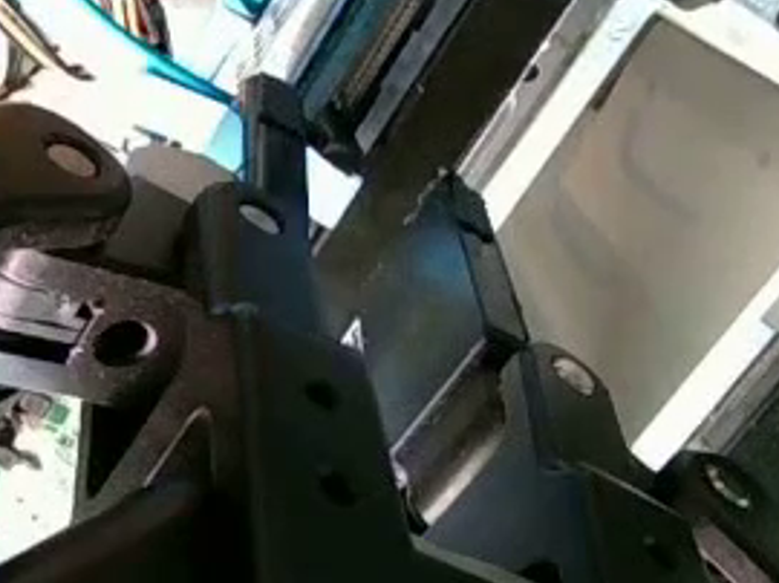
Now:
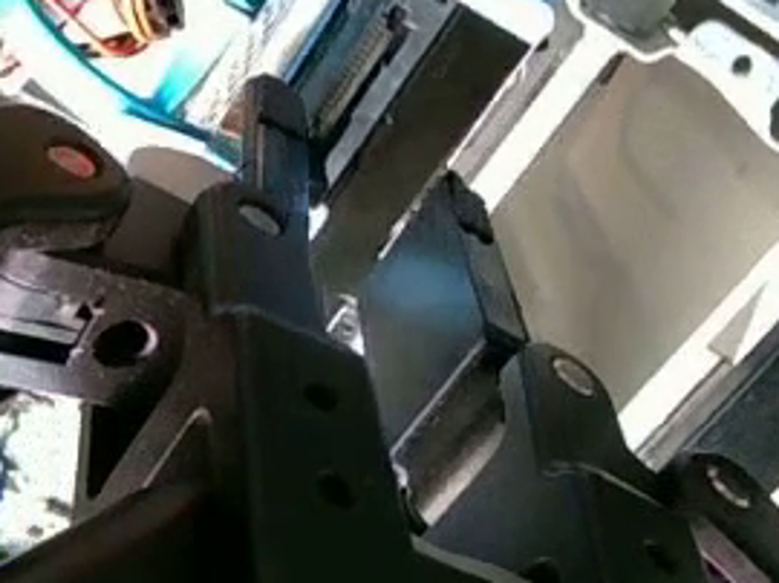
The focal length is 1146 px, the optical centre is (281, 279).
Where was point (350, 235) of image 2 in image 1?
[380, 216]
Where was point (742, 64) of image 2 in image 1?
out of view
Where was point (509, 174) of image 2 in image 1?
[546, 146]
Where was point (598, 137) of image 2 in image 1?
[597, 159]
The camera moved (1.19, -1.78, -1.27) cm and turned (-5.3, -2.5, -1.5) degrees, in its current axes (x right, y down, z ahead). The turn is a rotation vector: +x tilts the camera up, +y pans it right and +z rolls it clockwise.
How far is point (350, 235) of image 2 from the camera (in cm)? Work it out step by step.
Same point in image 1: (380, 216)
Lens distortion: small
Without the rotation = (380, 216) rotated by (5.3, 2.5, 1.5) degrees = (435, 112)
Parallax in y = 112 - 235 = -123 px
Pixels from centre = 112 - 279 = -167 px
Depth = (focal length * move down - pixels from centre * move ahead) / parallax = (1146 * (-1.78) - (-167) * (-1.27)) / (-123) = (-2039.88 - 212.09) / (-123) = -2251.97 / (-123) = 18.3 cm
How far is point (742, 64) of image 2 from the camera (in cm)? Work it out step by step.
Same point in image 1: out of view, so can't triangulate
Depth: about 16.4 cm
